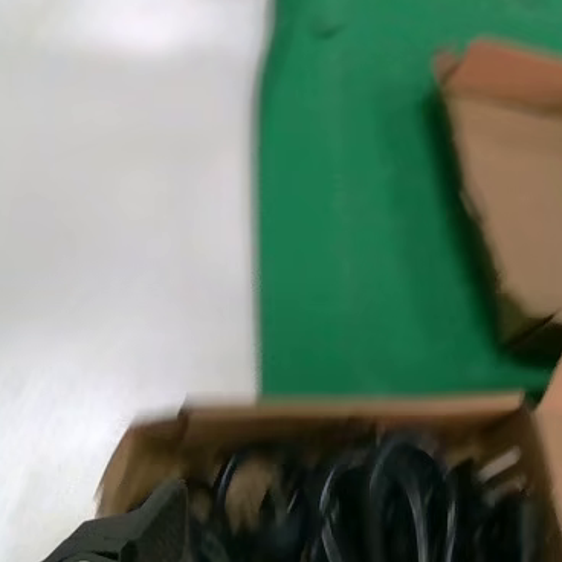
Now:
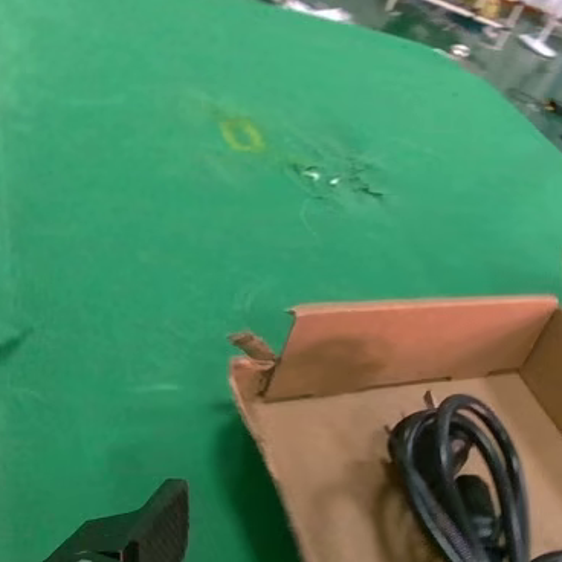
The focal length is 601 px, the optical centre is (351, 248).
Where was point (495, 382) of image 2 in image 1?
out of view
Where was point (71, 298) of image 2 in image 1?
[356, 25]
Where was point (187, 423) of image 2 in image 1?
[406, 91]
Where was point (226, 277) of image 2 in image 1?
[433, 34]
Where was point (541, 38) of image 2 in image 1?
out of view
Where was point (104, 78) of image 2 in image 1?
out of view
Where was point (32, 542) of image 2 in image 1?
[344, 110]
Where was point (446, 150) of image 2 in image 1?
out of view
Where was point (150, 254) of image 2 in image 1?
[394, 13]
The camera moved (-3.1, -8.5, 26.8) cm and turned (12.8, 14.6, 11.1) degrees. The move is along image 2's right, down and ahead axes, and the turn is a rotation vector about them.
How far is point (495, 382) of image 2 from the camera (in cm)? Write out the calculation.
Match in image 1: out of view, so can't triangulate
Depth ~ 35.0 cm
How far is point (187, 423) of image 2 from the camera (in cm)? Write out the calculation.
Match in image 1: (406, 91)
Lens distortion: small
With the camera's turn undone = (406, 91) rotated by (-12.8, -14.6, -11.1) degrees = (235, 235)
Disparity in y = 235 - 423 = -188 px
Pixels from centre = 235 - 248 = -13 px
Depth = (focal length * move down - pixels from centre * move ahead) / disparity = (601 * (-8.5) - (-13) * 26.8) / (-188) = (-5108.5 - (-348.4)) / (-188) = -4760.1 / (-188) = 25.3 cm
